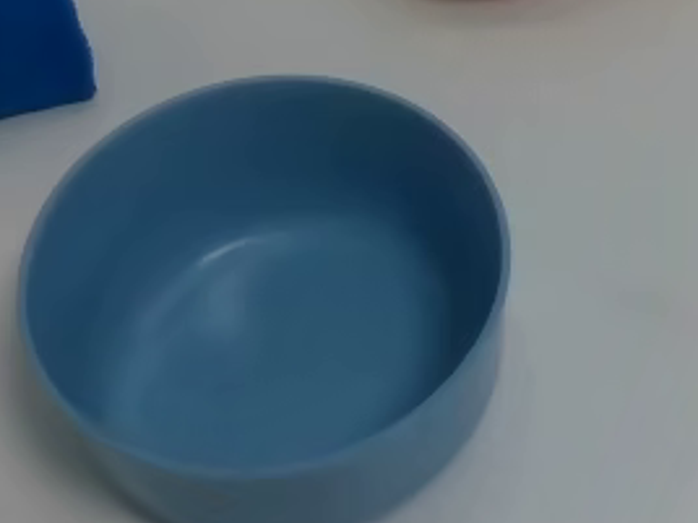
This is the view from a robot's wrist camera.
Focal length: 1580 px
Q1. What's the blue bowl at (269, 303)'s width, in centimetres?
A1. 12 centimeters

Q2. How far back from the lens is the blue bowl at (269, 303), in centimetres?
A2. 42 centimeters

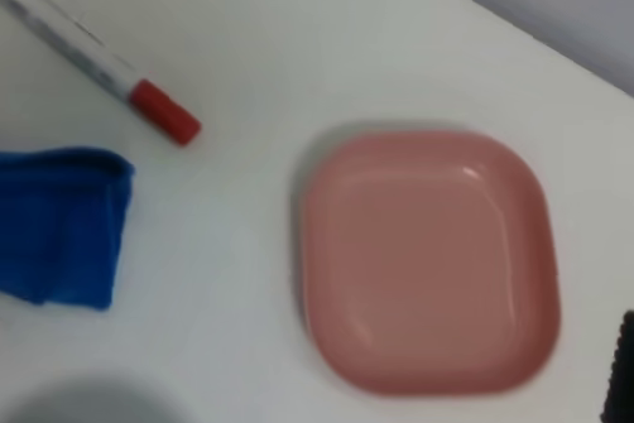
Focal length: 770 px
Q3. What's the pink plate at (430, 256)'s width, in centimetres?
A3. 13 centimeters

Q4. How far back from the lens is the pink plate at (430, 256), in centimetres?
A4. 40 centimeters

